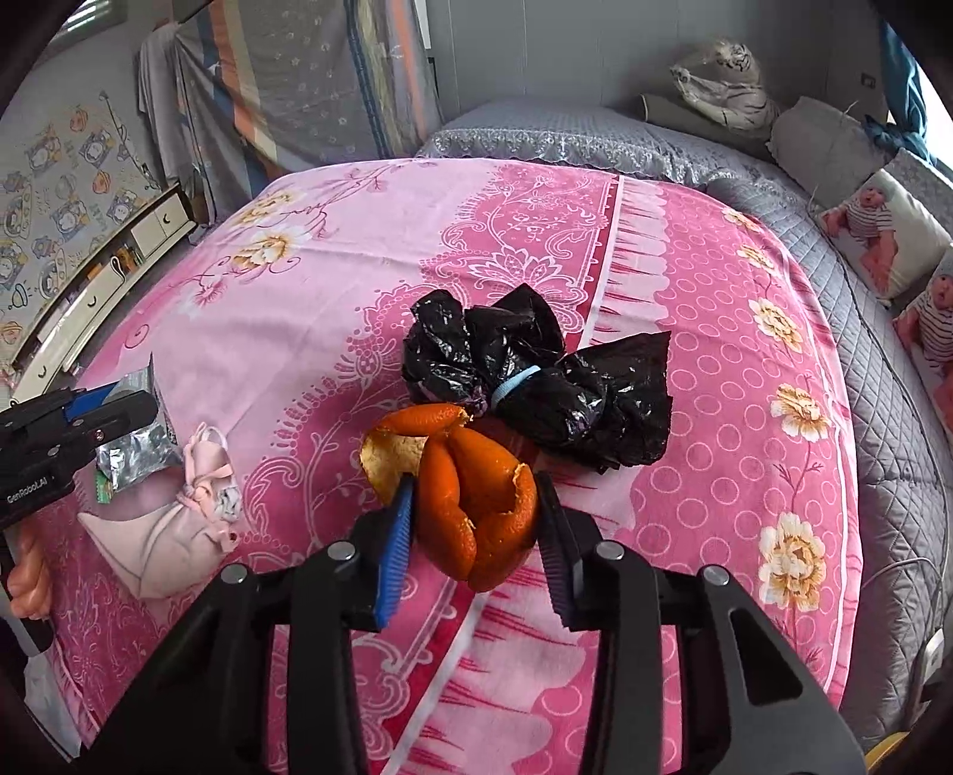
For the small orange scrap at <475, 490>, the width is 1.5 inches.
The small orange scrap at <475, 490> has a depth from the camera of 4.3 inches.
